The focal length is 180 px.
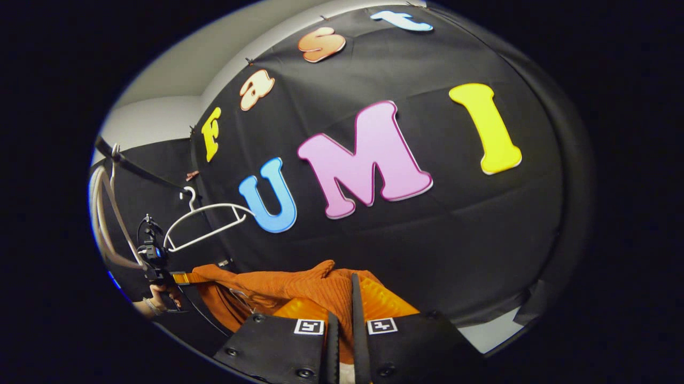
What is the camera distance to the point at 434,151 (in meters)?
0.38

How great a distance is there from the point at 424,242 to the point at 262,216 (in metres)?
0.63

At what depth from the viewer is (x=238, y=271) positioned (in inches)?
33.90

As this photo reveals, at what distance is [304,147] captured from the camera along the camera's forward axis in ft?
1.69

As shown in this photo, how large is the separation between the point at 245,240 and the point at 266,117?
682 millimetres

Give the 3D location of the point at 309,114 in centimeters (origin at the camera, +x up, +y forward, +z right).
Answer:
(29.8, 48.6, -10.7)

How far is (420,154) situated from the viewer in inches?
15.63

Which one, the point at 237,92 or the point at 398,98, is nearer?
the point at 398,98

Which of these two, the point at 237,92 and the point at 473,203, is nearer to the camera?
the point at 473,203

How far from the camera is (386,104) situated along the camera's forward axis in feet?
1.30

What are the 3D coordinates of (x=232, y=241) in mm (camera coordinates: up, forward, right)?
(-299, 818, -644)

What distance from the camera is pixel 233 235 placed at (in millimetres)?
801

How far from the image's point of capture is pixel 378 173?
44.8cm

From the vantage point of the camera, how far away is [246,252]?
2.572ft

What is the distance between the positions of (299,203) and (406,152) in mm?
388

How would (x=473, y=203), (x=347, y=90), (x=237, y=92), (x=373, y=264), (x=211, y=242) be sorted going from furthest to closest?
(x=211, y=242), (x=237, y=92), (x=373, y=264), (x=347, y=90), (x=473, y=203)

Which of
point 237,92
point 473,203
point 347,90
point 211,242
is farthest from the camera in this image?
point 211,242

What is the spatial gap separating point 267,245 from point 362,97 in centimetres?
74.9

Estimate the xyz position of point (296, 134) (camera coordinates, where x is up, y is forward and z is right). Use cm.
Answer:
(23.3, 52.0, -15.3)

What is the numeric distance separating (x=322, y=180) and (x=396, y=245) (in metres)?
0.32

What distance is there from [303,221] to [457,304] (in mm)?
728

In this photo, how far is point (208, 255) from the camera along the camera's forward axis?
772 millimetres
